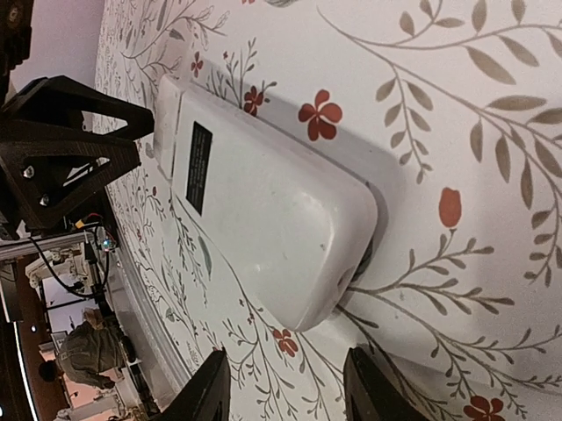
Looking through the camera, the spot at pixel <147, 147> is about 22.6cm away.
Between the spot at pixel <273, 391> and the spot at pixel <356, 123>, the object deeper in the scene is the spot at pixel <273, 391>.
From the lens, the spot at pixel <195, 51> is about 14.4cm away.
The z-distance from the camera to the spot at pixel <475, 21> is 4.9cm.
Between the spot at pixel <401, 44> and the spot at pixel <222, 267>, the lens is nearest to the spot at pixel <401, 44>.
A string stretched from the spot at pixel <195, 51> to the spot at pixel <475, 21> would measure 13.9cm.
